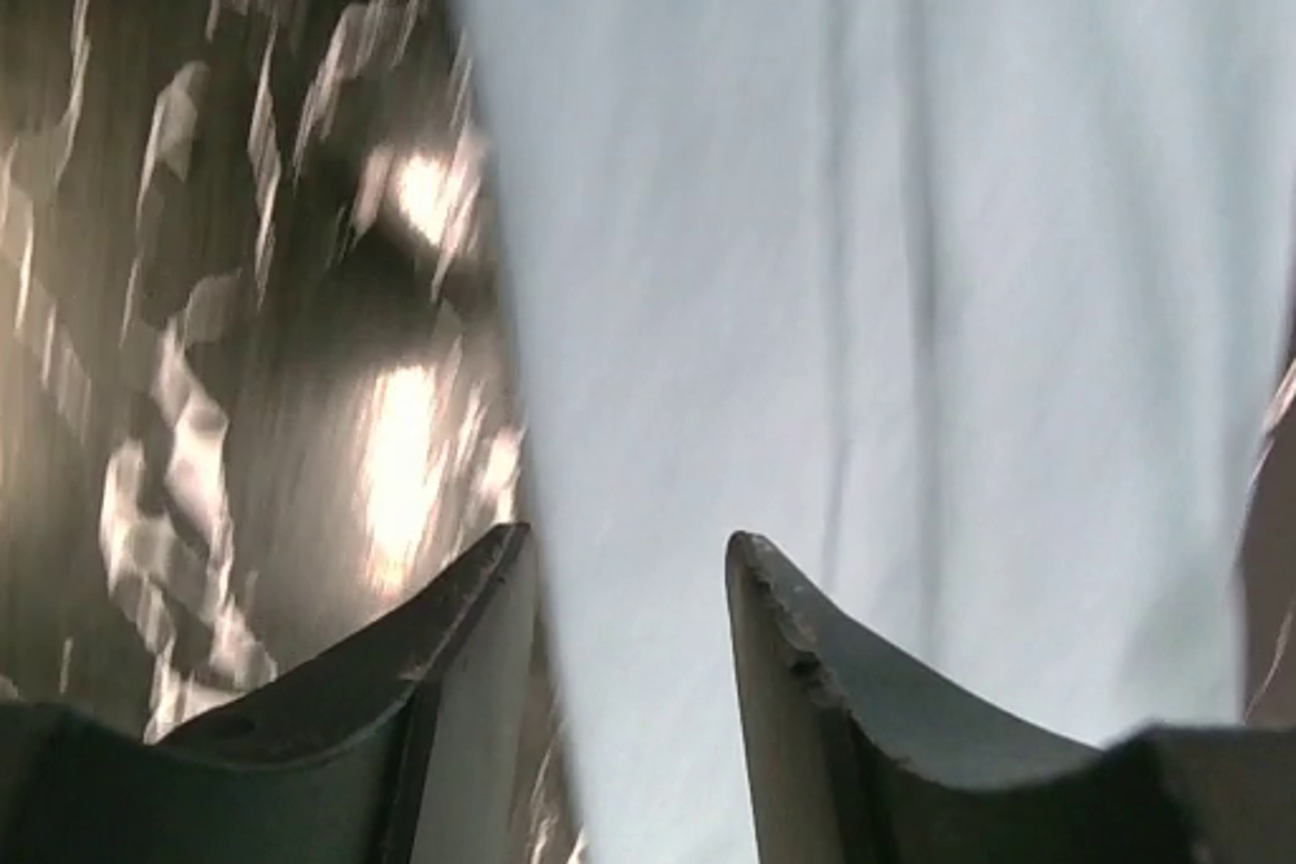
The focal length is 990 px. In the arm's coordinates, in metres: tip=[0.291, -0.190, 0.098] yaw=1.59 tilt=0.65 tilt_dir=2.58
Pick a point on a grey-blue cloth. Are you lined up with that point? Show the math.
Grey-blue cloth: pixel (900, 122)
Where the gripper would land if it went straight down: (484, 391)
Error right in the picture ≈ 0.103 m
Error up in the picture ≈ 0.059 m
Picture right, in the arm's axes = (cos(yaw), sin(yaw)) = (cos(1.59), sin(1.59)) = (-0.019, 1.000)
Picture up, in the arm's axes = (-sin(yaw), cos(yaw)) = (-1.000, -0.019)
Move = error right × picture right + error up × picture up = 0.103 × (-0.019, 1.000) + 0.059 × (-1.000, -0.019) = (-0.061, 0.102) m
Target = tip + move = (0.291, -0.190) + (-0.061, 0.102) = (0.230, -0.088) m
Distance to move = √((-0.061)² + 0.102²) = 0.119 m
Lined up (within 0.02 m)? 0.119 ≥ 0.02, so no
